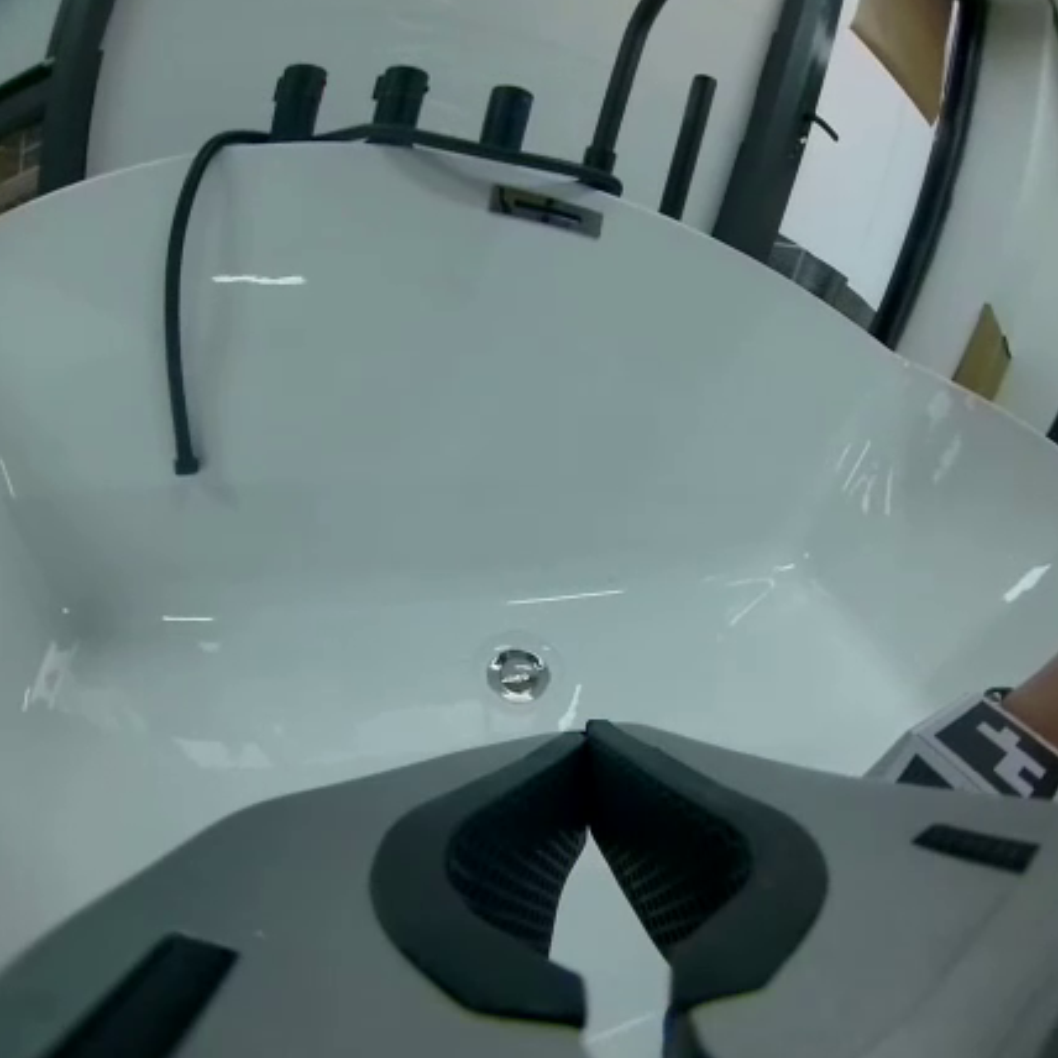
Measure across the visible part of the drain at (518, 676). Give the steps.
Physical size: about 6.3 cm
Edge pixels: (488, 676), (550, 676)
Apparent size = 550 - 488 = 62 px
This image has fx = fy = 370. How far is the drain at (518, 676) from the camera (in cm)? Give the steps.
Depth = focal length * physical size / apparent size = 370 * 6.3 / 62 = 37.6 cm
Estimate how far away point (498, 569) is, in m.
0.408
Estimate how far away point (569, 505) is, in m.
0.404
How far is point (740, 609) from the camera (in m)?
0.520
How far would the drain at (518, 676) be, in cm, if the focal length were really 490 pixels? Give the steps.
Depth = focal length * physical size / apparent size = 490 * 6.3 / 62 = 49.8 cm
